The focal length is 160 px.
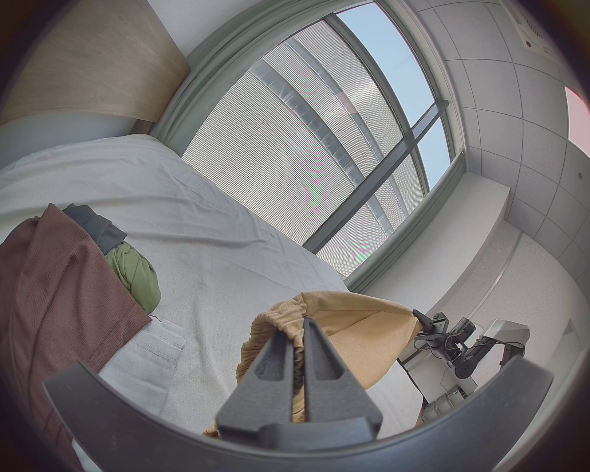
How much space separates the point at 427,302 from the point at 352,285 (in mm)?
970

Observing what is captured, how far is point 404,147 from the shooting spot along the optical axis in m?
1.327

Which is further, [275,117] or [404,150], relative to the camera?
[404,150]

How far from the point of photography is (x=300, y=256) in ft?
3.653

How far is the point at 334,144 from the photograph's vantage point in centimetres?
119.6

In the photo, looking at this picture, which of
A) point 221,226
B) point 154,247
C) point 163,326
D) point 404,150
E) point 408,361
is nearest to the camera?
point 163,326

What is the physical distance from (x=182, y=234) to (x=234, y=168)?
0.798 metres

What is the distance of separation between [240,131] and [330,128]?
68.8 cm

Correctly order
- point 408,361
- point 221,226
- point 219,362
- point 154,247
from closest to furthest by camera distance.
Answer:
point 219,362
point 154,247
point 221,226
point 408,361

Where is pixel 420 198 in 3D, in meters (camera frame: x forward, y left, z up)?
(1.802, -1.698, 0.518)

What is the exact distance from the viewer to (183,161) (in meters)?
0.806

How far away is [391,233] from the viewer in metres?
1.870

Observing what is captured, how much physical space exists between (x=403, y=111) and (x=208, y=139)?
5.854 ft

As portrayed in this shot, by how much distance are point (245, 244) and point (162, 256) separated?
1.193 ft

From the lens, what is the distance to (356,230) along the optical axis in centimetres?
164.1

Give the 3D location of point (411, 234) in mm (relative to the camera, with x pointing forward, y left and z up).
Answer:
(1788, -1509, 27)

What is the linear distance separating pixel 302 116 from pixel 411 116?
130.6cm

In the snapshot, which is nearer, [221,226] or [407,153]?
[221,226]

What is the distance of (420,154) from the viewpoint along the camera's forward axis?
1.450 meters

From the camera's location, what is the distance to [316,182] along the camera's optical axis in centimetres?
132.2

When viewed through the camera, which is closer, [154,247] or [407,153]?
[154,247]

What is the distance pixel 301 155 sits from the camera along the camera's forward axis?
115.5 centimetres

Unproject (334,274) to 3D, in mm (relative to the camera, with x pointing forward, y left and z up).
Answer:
(1472, -375, -365)
